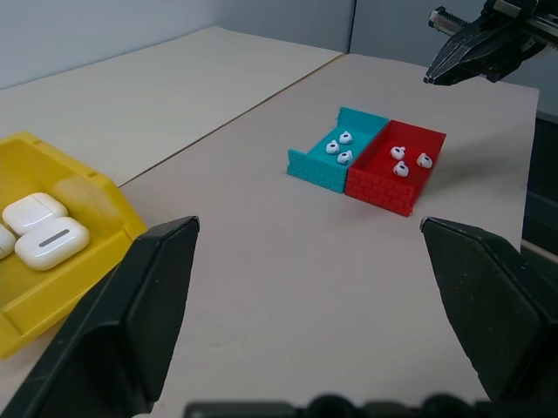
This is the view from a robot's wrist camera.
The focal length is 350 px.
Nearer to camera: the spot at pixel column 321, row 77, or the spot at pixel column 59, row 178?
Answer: The spot at pixel column 59, row 178.
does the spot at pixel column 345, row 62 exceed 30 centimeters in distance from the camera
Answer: Yes.
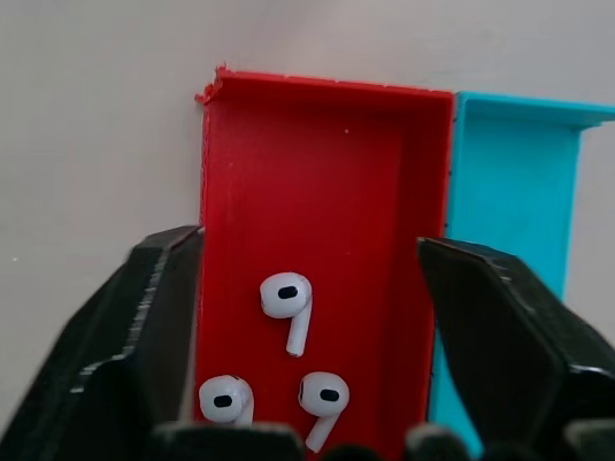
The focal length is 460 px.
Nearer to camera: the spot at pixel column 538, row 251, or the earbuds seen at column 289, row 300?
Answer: The earbuds seen at column 289, row 300.
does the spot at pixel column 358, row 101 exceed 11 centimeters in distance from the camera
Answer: Yes.
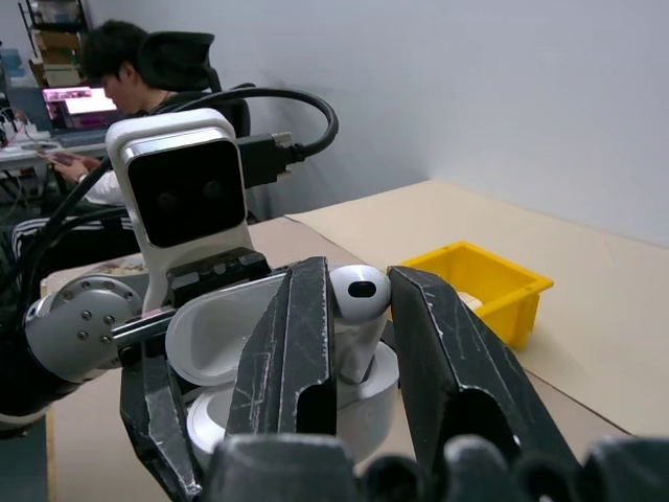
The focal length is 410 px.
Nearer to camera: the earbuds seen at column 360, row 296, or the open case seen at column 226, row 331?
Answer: The earbuds.
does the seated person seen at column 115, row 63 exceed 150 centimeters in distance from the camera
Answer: No.
